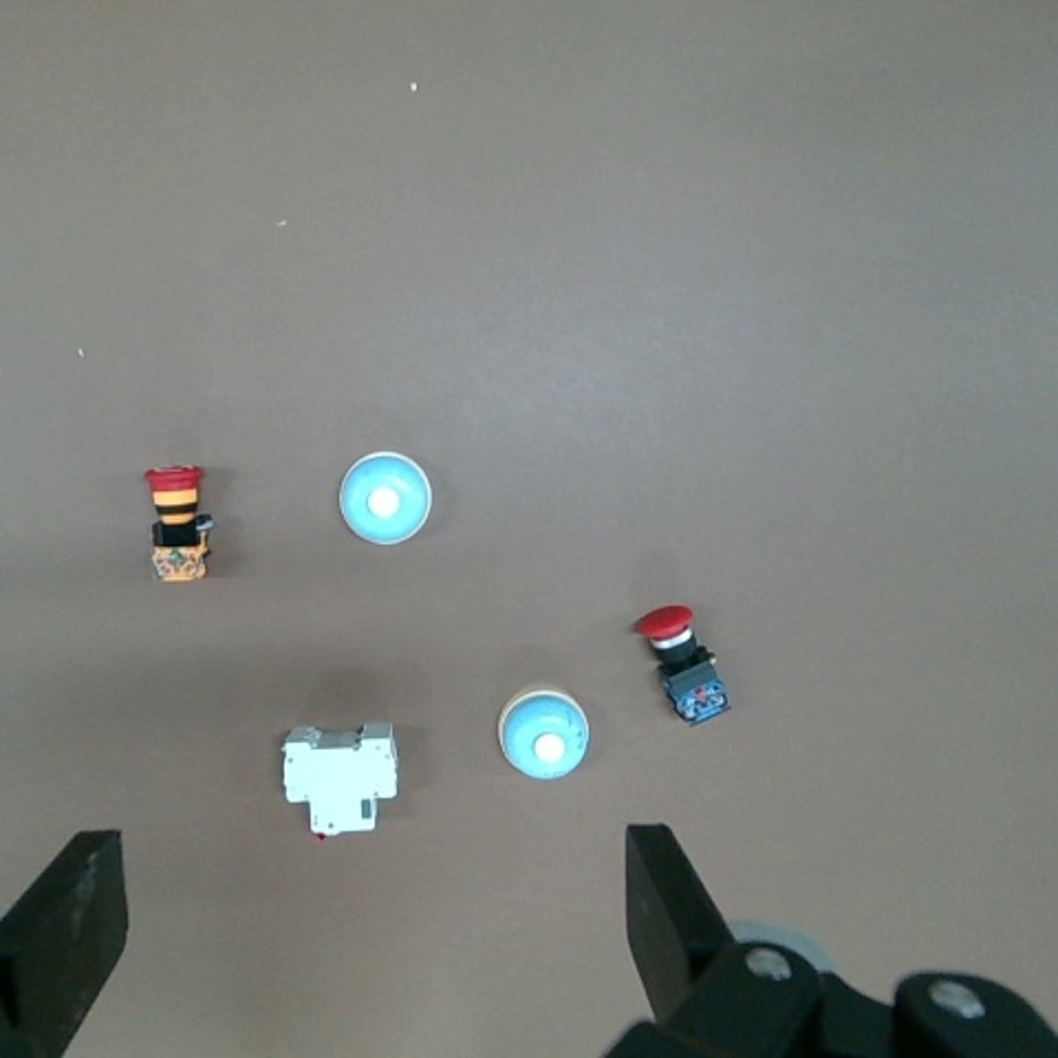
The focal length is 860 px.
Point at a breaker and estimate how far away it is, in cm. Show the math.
Position in the image: (342, 774)
Endpoints: (283, 784), (397, 777)
Size in the image = √((397 - 283)² + (784 - 777)²) = 114 px
Actual size ≈ 8.0 cm
Depth = focal length · actual size / size in the image = 860 · 8.0 / 114 = 60.4 cm
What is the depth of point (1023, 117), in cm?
57.9
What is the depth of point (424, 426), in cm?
60.2
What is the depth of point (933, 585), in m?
0.614
